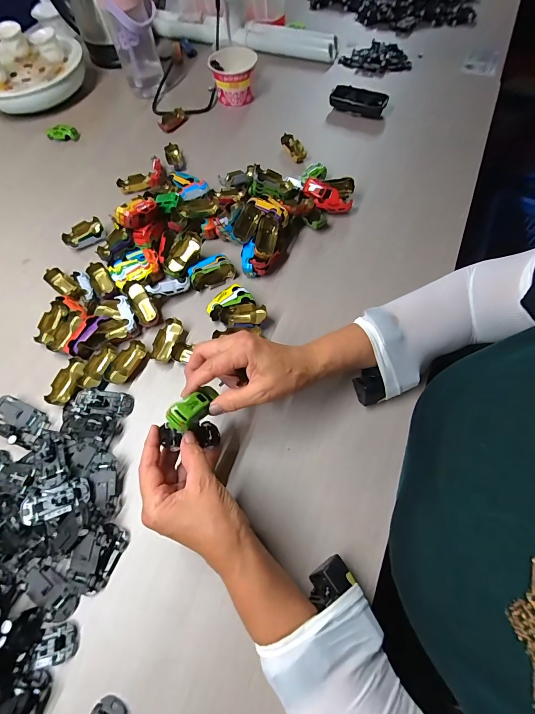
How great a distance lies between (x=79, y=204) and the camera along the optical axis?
1.892 feet

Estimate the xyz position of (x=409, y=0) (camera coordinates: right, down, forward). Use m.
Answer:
(0.271, -0.677, 0.612)

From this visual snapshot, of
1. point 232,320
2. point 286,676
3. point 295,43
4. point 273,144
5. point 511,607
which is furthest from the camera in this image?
point 295,43

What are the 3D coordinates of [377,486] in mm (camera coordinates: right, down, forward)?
(121, 142, 354)

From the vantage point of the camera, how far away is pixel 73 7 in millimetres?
715

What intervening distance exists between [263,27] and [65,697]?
1.077 m

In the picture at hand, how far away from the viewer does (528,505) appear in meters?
0.184

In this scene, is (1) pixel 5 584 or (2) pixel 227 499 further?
(1) pixel 5 584

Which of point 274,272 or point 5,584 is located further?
point 274,272

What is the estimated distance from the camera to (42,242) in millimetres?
545

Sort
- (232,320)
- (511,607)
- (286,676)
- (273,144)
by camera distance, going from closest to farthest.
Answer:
(511,607), (286,676), (232,320), (273,144)

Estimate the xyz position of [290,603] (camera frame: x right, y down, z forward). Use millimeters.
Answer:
(19, 203, 264)

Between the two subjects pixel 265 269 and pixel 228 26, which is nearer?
pixel 265 269

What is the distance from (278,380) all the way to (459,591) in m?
0.201

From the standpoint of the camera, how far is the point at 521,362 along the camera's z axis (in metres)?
0.229

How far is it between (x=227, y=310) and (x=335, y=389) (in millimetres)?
182

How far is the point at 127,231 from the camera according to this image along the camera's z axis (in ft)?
1.590

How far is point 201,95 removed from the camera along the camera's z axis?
2.310 ft

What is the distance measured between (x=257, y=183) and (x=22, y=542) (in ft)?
1.799

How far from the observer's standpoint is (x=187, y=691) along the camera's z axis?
30.8cm

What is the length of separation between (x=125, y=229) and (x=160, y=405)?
0.273 meters

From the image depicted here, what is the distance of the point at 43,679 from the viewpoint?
298 mm

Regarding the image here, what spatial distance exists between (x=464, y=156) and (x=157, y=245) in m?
0.590
